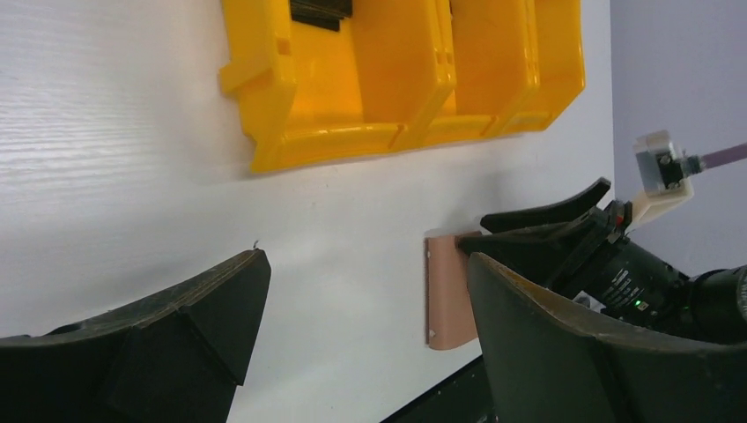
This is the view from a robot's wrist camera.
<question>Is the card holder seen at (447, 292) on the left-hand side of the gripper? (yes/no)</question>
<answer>No</answer>
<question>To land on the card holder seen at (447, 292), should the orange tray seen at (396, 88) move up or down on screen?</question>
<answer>Down</answer>
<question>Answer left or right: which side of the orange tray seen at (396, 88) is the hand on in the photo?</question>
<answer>Left</answer>
